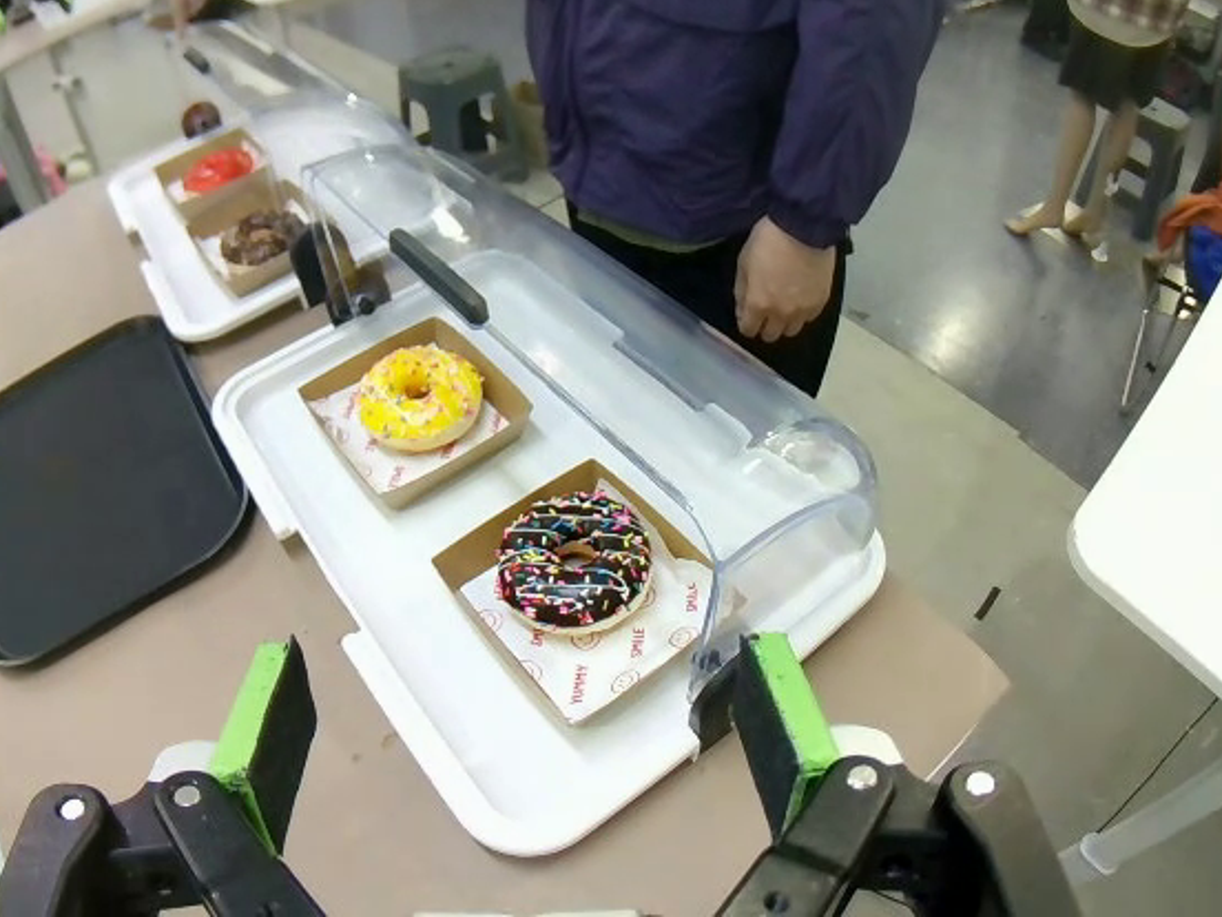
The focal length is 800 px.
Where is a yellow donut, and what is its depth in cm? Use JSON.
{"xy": [419, 402], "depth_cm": 57.6}
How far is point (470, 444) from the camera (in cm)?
58.3
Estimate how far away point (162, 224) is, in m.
0.864
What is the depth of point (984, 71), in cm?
296.3
